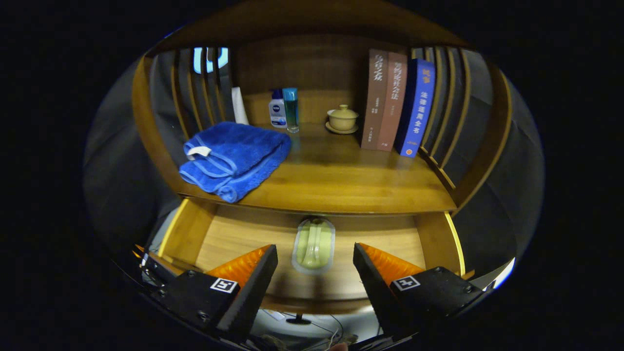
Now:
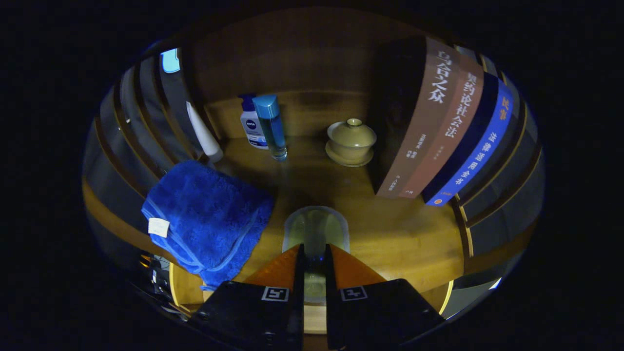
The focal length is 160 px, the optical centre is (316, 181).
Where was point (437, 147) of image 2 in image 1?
[389, 106]
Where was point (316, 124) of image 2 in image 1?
[320, 113]
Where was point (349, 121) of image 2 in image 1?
[340, 106]
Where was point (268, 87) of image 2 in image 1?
[289, 85]
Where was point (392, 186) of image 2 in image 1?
[370, 137]
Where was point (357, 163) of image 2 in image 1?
[347, 129]
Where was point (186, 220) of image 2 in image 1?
[230, 144]
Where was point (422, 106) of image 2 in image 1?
[372, 83]
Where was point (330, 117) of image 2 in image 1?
[328, 108]
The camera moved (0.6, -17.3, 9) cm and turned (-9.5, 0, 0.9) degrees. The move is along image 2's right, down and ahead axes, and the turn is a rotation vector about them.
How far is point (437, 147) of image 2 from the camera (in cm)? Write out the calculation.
In image 1: (389, 106)
Lens distortion: too large to triangulate
Depth by eye: about 14.1 cm
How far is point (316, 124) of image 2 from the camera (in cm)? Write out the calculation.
In image 1: (320, 113)
Lens distortion: too large to triangulate
Depth by eye: about 31.0 cm
